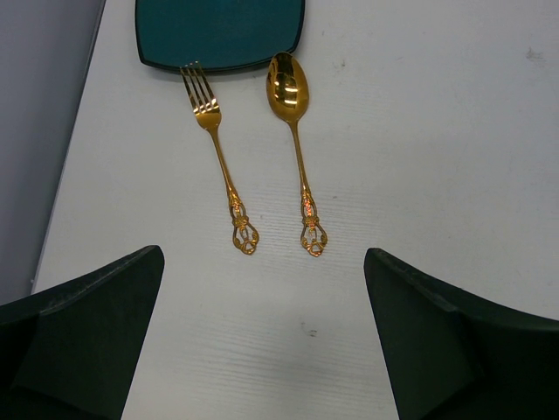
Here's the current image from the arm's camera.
The actual distance between the point at [13, 191] and the gold fork located at [218, 157] is close to 21.8 centimetres.
The Euclidean distance from the gold spoon located at [295, 131] to the plate located at [218, 35] measures 13.2 centimetres.
The z-distance from the camera to the gold fork located at [218, 157] is 34.9 centimetres.
The range from the camera to the plate located at [218, 35] is 35.7 centimetres.
The estimated distance from the point at [109, 137] to the point at [243, 348] is 26.3 centimetres.
